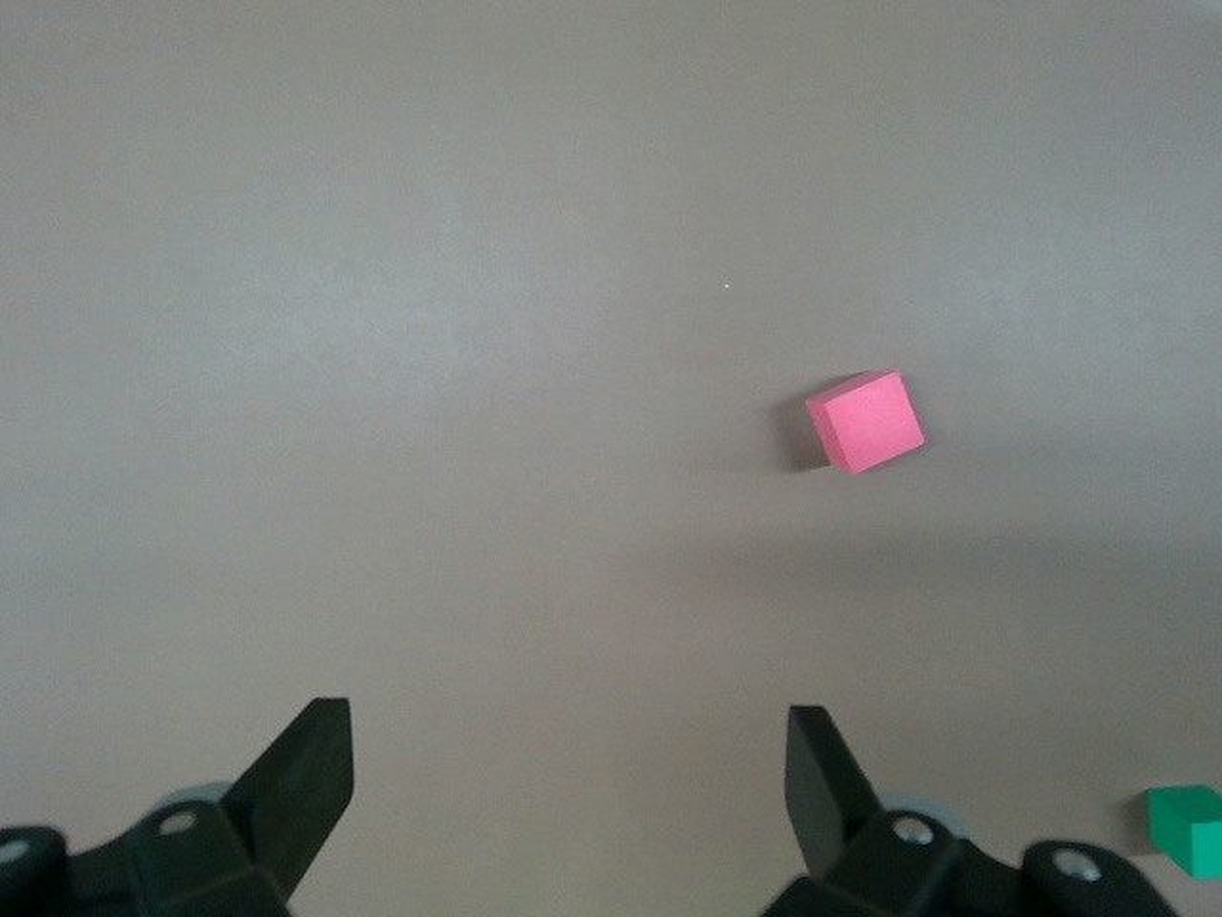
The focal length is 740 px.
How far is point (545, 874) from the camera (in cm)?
66.8
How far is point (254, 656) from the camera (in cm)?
64.7
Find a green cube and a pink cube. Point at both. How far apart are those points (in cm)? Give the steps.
Green cube: at (1186, 812), depth ≈ 61.5 cm
Pink cube: at (863, 415), depth ≈ 55.0 cm
Gap across the image ≈ 43.9 cm
Depth gap = 61.5 - 55.0 = 6.5 cm
Total distance = √(gap across the image² + depth gap²) = √(43.9² + 6.5²) = 44.4 cm
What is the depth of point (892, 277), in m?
0.595
